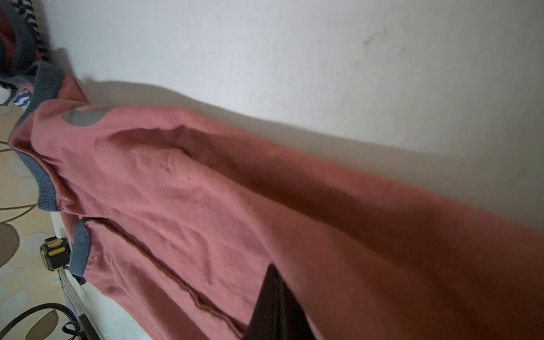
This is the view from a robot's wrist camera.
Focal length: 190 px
**What's nearer the camera in this picture, pixel (68, 123) or pixel (264, 122)? Answer in JSON.**
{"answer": "pixel (264, 122)"}

**Judging from the image, how far is pixel (264, 122) from pixel (272, 162)? Answer in mm. Answer in JSON.**
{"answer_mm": 16}

**At what distance from the camera does pixel (203, 157) appear? Answer in mm. Answer in JSON.**
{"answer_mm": 99}

**Measure how far pixel (58, 149) and pixel (203, 157) are from each other. Answer in mm. Answer in JSON.**
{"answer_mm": 169}

**How far is pixel (245, 42) from me, looking through this camera? Answer in mm. Answer in JSON.**
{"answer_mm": 78}

**Quick one: depth of pixel (58, 149)? Answer in mm. Answer in JSON.**
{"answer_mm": 166}

**Let me check the distance from pixel (68, 123) to pixel (245, 42). Answer in mm. Answer in JSON.**
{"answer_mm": 159}

